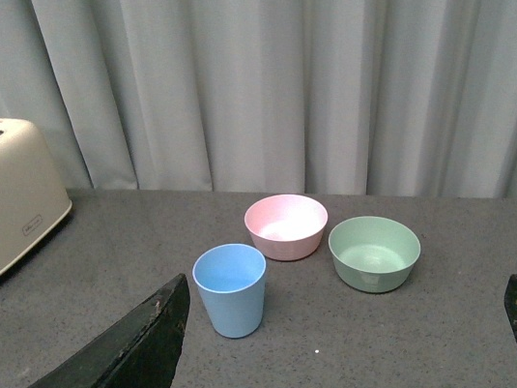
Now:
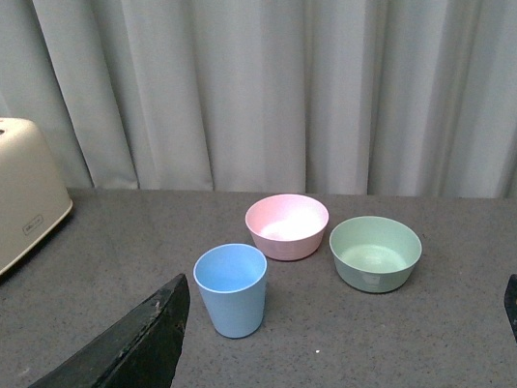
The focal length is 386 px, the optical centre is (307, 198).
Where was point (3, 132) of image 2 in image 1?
[2, 132]
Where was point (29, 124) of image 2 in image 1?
[28, 125]
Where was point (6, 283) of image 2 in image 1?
[5, 283]
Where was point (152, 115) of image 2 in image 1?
[151, 116]
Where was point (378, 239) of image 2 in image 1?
[377, 239]
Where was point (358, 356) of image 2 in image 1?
[357, 356]
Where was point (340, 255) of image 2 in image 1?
[339, 255]
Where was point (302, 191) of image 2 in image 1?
[302, 191]
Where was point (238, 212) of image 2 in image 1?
[237, 212]
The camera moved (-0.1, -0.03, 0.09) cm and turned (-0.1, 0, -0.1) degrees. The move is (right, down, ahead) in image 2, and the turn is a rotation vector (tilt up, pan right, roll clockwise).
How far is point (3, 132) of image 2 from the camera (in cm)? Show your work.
Same point in image 1: (2, 132)
Lens distortion: small
Corrected for the turn = (2, 132) rotated by (0.1, 0, 0.1) degrees = (2, 131)
Shift in x = 2 - 3 = -1 px, too small to triangulate
Estimated depth ≈ 52.0 cm
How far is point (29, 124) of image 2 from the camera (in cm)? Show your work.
Same point in image 1: (28, 125)
Lens distortion: small
Corrected for the turn = (28, 125) rotated by (0.1, 0, 0.1) degrees = (28, 124)
Shift in x = 28 - 29 = -1 px, too small to triangulate
Estimated depth ≈ 54.8 cm
